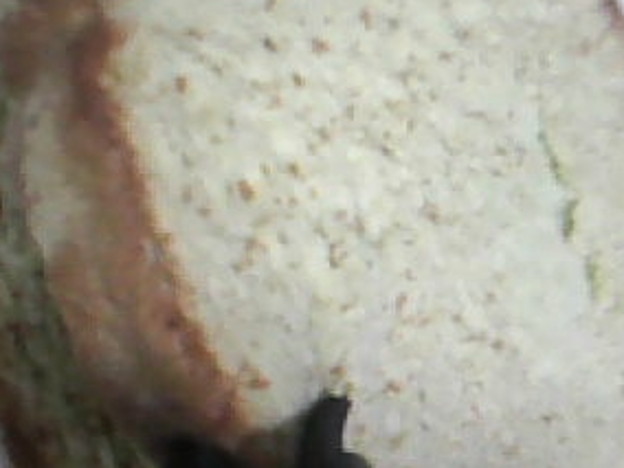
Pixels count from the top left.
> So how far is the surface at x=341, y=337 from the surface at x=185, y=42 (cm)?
3.9 cm.
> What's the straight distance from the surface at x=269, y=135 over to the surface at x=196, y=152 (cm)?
0.9 cm.
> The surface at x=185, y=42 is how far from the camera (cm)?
11.7 cm.
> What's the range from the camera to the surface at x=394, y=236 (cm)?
13.3 cm.
